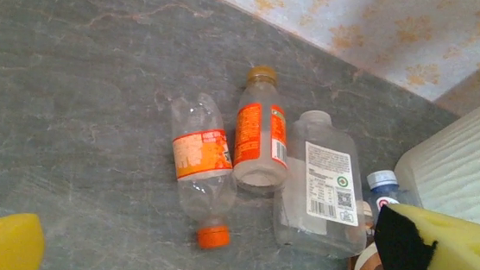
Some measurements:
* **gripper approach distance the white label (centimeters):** 22.1
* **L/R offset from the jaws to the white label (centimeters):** 12.3 to the right
